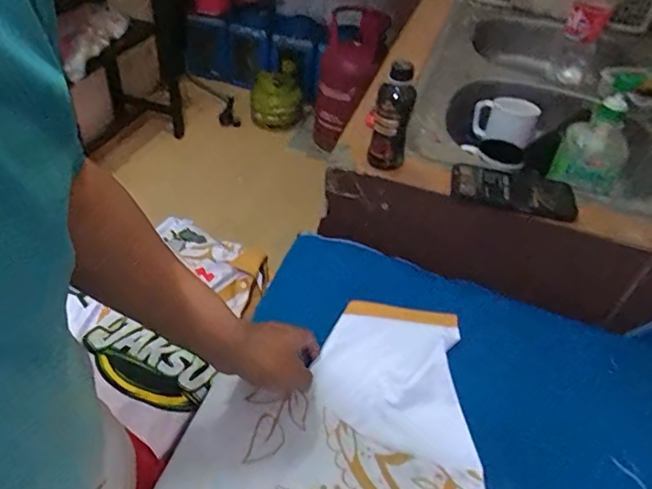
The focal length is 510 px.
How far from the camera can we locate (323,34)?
8.414 feet

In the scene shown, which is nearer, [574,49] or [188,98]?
[574,49]

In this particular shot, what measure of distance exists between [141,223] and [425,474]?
391 millimetres

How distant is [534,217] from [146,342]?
2.204ft

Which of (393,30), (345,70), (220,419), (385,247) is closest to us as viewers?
(220,419)

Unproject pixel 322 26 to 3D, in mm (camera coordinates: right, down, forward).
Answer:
(-18, -1131, 2604)

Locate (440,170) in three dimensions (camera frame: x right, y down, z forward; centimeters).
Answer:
(17.0, -11.0, 76.0)

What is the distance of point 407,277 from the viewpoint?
2.600 feet

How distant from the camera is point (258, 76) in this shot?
8.741ft

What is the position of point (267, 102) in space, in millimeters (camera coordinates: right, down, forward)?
(-303, -736, 2609)

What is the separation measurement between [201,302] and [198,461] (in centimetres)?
16.9

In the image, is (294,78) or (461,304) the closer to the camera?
(461,304)

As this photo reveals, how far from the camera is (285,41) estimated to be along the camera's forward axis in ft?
8.986

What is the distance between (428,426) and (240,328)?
10.08 inches

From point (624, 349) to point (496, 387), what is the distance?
172 mm

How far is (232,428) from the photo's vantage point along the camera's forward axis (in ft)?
1.821

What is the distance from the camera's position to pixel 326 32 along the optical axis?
257.8 cm

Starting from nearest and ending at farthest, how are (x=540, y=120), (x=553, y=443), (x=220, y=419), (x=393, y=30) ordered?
(x=220, y=419)
(x=553, y=443)
(x=540, y=120)
(x=393, y=30)

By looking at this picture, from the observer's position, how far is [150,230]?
478 mm

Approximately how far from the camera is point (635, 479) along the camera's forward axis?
589 millimetres

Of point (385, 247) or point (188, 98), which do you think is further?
point (188, 98)

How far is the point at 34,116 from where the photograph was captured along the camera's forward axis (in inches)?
8.68

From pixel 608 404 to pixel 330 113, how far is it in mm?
1978
